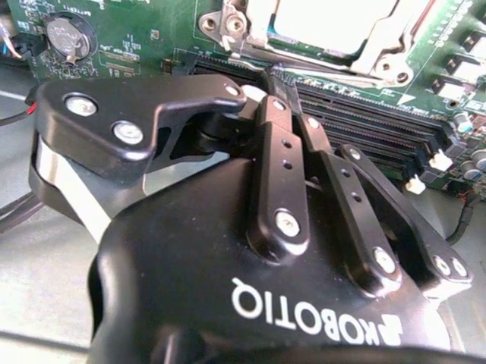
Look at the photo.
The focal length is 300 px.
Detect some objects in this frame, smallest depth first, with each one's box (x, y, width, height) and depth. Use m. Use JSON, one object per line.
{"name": "black cable", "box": [0, 194, 44, 40], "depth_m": 0.113}
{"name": "green circuit board", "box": [8, 0, 478, 189], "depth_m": 0.145}
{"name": "black cable", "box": [446, 191, 35, 55], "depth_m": 0.173}

